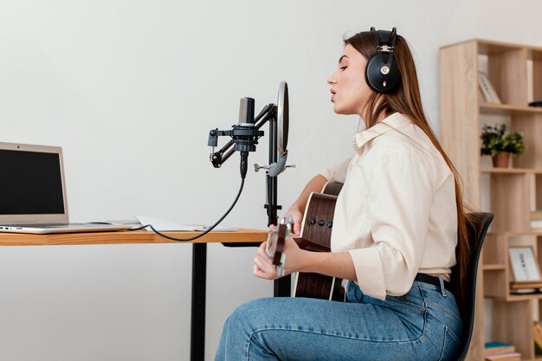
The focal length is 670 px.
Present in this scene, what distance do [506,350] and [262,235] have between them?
2.00 metres

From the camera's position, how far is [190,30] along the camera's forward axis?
2.90 meters

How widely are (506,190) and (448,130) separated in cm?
48

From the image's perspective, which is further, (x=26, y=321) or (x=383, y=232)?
(x=26, y=321)

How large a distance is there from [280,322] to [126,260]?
156 cm

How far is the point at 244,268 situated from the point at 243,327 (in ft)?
5.55

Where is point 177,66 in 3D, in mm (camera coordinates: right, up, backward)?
(-399, 490, -2873)

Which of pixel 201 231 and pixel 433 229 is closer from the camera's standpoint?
pixel 433 229

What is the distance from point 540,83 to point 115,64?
2468mm

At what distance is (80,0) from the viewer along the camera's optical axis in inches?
106

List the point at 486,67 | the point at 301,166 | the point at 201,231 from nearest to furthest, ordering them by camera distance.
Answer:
the point at 201,231
the point at 301,166
the point at 486,67

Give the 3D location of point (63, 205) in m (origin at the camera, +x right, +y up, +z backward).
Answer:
(-0.65, -0.08, -2.11)

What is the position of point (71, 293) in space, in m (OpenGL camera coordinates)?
(-0.79, -0.45, -2.66)

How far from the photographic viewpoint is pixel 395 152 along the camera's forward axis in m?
1.42

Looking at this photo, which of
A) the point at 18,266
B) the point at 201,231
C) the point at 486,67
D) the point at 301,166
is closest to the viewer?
the point at 201,231

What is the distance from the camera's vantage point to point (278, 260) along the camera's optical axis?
1178 mm

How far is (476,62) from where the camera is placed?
3.39 metres

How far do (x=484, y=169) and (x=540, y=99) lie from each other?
0.75 metres

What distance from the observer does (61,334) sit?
264 centimetres

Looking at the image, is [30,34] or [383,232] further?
[30,34]

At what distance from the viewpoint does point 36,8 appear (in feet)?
8.54

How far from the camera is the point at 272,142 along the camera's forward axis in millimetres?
1814

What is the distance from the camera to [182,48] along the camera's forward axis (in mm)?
2881
